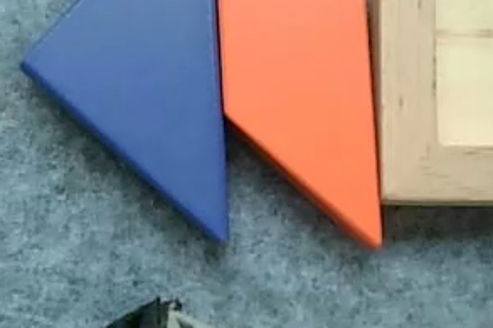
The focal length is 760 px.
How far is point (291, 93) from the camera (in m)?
0.13
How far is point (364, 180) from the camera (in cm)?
12.6
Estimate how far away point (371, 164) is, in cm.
12.6
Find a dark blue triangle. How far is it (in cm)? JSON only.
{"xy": [148, 79], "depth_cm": 12.7}
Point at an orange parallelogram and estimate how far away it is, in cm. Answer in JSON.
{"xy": [295, 63], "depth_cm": 12.7}
